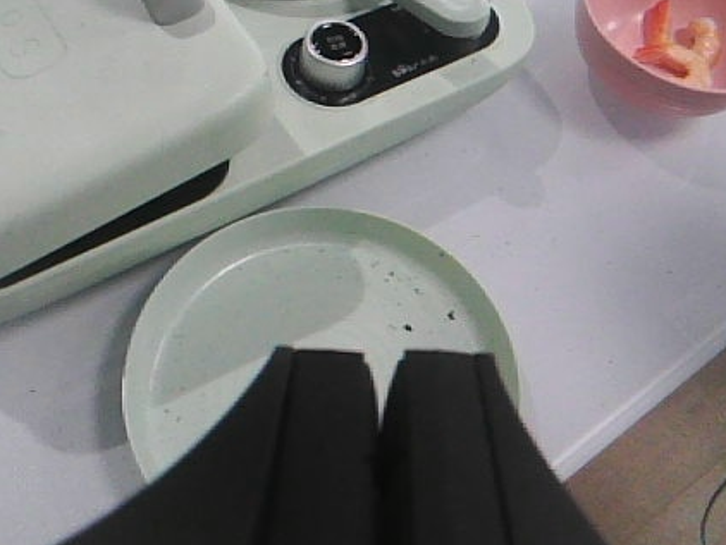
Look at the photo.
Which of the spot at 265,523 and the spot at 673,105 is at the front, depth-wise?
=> the spot at 265,523
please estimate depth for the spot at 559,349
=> 445 millimetres
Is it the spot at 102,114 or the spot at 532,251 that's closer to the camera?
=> the spot at 102,114
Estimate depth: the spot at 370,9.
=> 462 millimetres
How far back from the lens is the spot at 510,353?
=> 418 millimetres
